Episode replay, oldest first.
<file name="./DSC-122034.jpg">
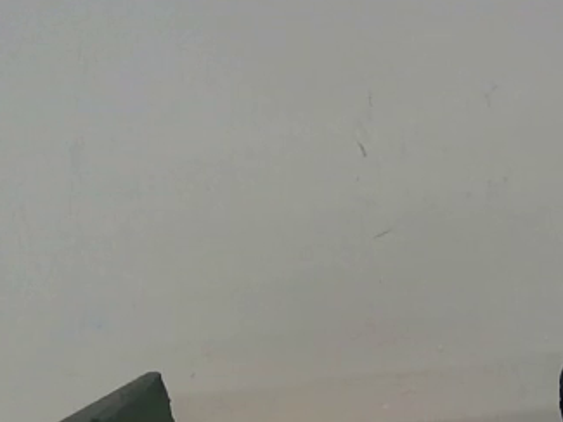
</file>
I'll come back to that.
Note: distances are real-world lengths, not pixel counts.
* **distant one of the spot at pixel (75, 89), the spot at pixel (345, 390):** The spot at pixel (75, 89)
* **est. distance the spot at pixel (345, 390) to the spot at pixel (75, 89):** 31.8 centimetres
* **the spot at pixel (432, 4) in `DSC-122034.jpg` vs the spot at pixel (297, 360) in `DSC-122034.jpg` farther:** The spot at pixel (432, 4) in `DSC-122034.jpg`
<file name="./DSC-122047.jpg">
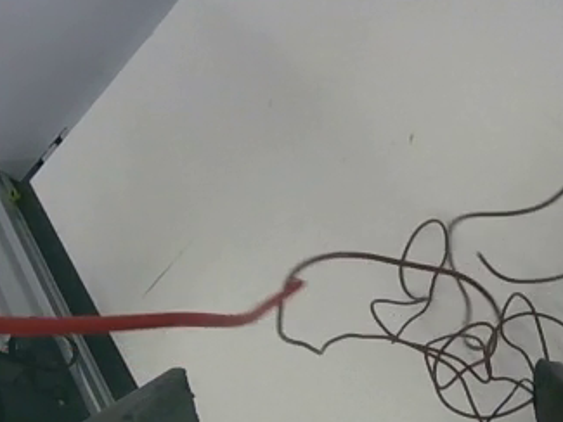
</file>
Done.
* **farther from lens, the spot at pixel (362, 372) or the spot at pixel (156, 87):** The spot at pixel (156, 87)
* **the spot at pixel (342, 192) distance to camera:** 46.7 centimetres
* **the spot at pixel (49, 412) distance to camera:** 51.1 centimetres
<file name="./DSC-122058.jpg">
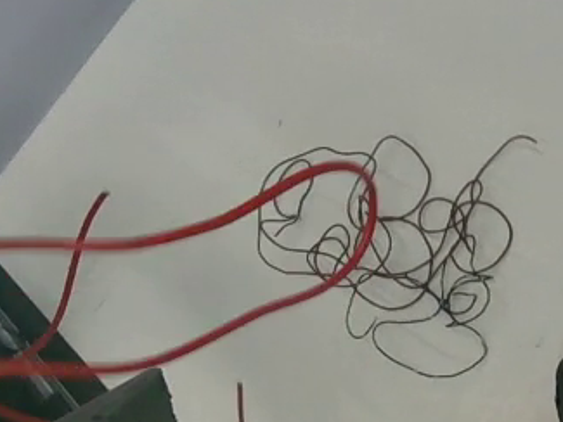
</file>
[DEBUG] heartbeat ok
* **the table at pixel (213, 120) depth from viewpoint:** 65.6 centimetres
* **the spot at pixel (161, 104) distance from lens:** 70.5 centimetres
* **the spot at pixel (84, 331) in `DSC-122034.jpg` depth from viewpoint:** 48.1 centimetres
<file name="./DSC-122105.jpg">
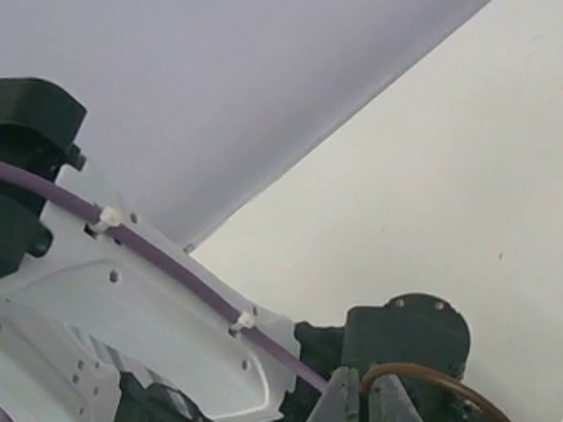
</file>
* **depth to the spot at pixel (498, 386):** 49.8 centimetres
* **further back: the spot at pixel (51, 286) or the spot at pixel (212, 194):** The spot at pixel (212, 194)
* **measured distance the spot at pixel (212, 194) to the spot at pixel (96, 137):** 15.7 centimetres
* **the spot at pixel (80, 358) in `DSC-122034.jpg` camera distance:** 47.3 centimetres
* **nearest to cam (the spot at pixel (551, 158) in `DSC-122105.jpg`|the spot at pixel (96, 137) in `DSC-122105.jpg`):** The spot at pixel (551, 158) in `DSC-122105.jpg`
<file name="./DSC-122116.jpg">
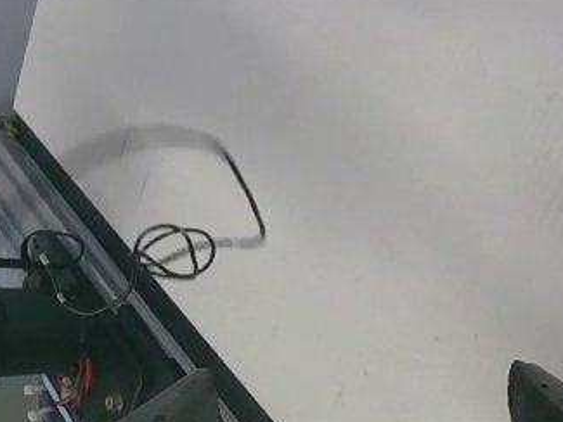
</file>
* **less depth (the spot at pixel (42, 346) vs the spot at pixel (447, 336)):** The spot at pixel (447, 336)
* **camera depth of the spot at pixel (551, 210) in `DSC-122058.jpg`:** 44.5 centimetres
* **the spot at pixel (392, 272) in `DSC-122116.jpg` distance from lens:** 30.5 centimetres
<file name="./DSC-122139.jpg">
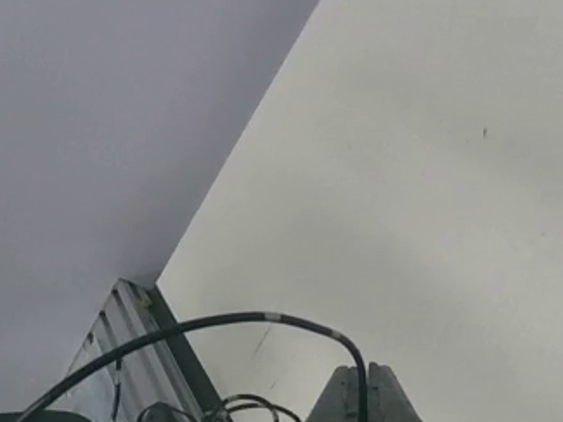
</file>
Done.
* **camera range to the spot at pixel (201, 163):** 75.5 centimetres
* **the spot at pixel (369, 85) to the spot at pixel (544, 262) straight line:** 24.0 centimetres
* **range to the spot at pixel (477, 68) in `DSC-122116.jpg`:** 28.1 centimetres
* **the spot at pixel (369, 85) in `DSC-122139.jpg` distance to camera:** 53.5 centimetres
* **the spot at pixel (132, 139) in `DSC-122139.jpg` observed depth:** 71.8 centimetres
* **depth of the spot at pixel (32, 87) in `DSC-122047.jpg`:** 71.5 centimetres
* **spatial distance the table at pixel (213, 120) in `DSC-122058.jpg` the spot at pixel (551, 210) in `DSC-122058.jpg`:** 33.3 centimetres
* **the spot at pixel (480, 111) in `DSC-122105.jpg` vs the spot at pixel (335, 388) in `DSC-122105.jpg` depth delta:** 58.0 centimetres
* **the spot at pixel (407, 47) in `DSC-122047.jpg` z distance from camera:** 47.9 centimetres
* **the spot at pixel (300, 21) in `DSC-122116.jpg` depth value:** 36.9 centimetres
